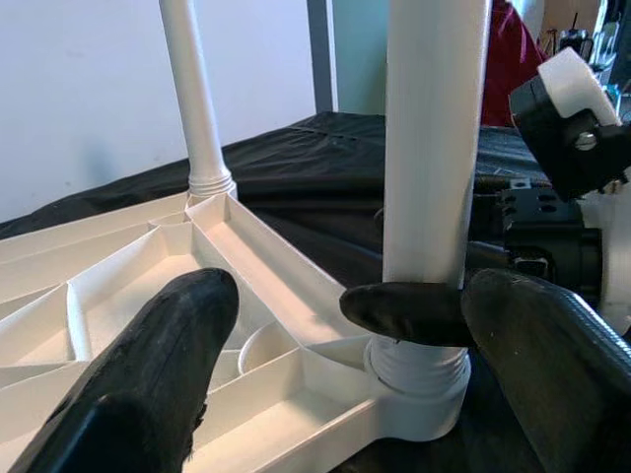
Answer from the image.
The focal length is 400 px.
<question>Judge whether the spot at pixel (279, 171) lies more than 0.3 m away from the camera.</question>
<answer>Yes</answer>
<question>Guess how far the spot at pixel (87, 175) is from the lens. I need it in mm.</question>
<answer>~525 mm</answer>
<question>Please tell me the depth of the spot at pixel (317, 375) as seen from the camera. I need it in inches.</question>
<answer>~8.2 in</answer>
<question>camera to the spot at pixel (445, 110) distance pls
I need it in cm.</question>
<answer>~13.8 cm</answer>
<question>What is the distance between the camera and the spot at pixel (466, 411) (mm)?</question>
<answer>~197 mm</answer>
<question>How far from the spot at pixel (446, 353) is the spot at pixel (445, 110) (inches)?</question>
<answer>~4.0 in</answer>
